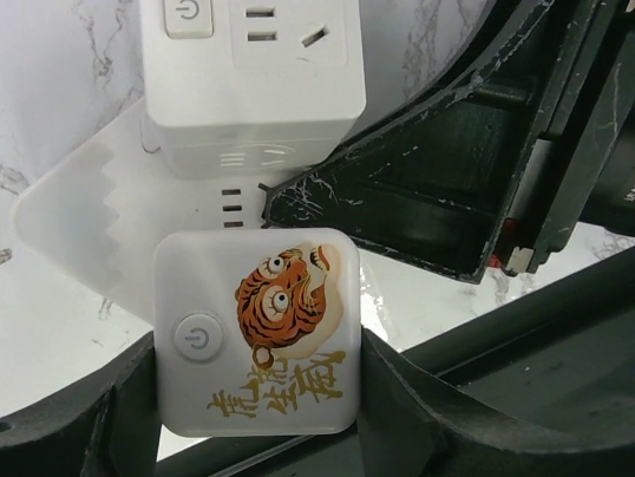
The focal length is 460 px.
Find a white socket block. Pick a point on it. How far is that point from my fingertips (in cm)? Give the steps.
Where the fingertips would meet: pixel (260, 342), depth ≈ 14.9 cm
White socket block: pixel (256, 87), depth ≈ 13.3 cm
Forward = object depth − fingertip depth = 13.3 − 14.9 = -1.6 cm
Right of the fingertips ≈ -0.1 cm
Down from the fingertips ≈ -7.5 cm
Straight-line distance = √(forward² + right² + down²) = √((-1.6)² + (-0.1)² + (-7.5)²) = 7.7 cm
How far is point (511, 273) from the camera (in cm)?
16.3
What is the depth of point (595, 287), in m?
0.283
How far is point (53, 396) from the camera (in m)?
0.094
